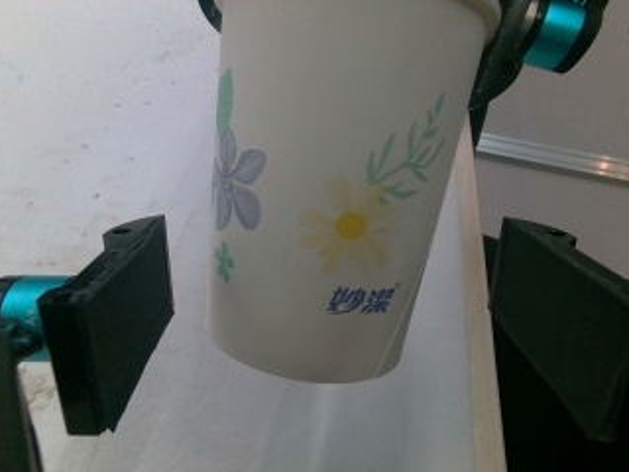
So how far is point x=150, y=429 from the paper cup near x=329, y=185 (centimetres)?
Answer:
13.5
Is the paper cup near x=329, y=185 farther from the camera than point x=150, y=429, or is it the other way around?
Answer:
point x=150, y=429
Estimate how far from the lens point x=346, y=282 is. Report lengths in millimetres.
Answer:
86
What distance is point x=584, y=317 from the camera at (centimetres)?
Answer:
7.7
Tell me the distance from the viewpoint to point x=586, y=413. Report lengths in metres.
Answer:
0.075
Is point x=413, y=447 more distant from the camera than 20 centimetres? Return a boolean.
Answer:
false
